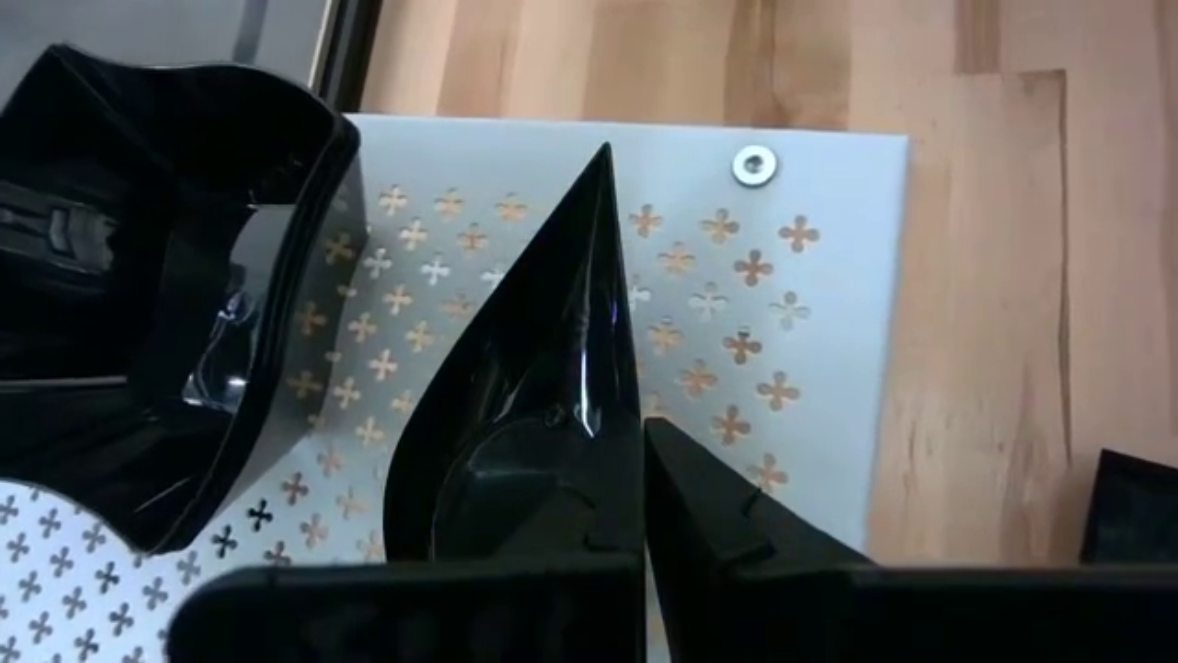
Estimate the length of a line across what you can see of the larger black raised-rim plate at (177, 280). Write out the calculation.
Physical span ≈ 8.5 cm
Opposite edges: (56, 490), (201, 66)
Span in pixels = √((201 − 56)² + (490 − 66)²) = 448 px
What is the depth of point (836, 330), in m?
0.115
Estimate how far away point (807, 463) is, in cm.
11.2
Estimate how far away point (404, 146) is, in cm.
15.1
